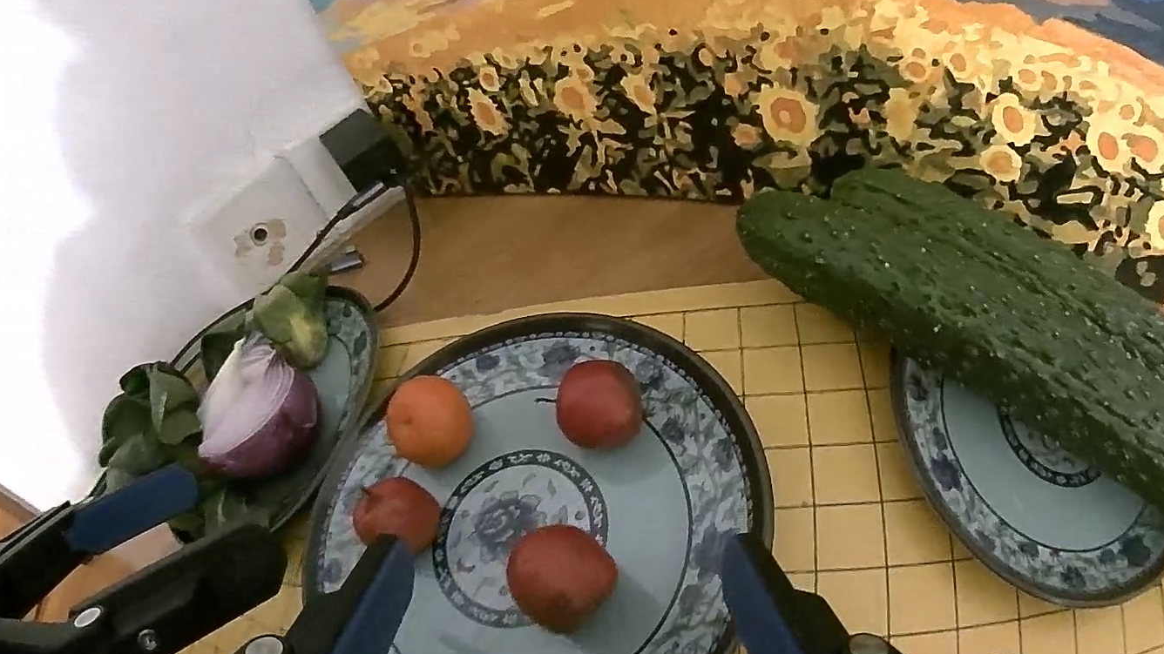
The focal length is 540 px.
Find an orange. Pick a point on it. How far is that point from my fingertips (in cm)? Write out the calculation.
Where the fingertips would meet: at (574, 547), depth ≈ 12.9 cm
Orange: at (426, 415), depth ≈ 19.4 cm
Ahead = object depth - fingertip depth = 19.4 - 12.9 = 6.5 cm
Right of the fingertips ≈ -5.4 cm
Down from the fingertips ≈ -3.1 cm
Straight-line distance = sqrt(ahead^2 + right^2 + down^2) = sqrt(6.5^2 + (-5.4)^2 + (-3.1)^2) = 9.0 cm
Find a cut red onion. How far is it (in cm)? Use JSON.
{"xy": [261, 411], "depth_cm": 20.4}
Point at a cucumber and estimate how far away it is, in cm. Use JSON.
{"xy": [958, 286], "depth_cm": 12.9}
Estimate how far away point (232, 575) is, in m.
0.09
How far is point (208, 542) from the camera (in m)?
0.09
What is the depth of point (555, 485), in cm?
19.2
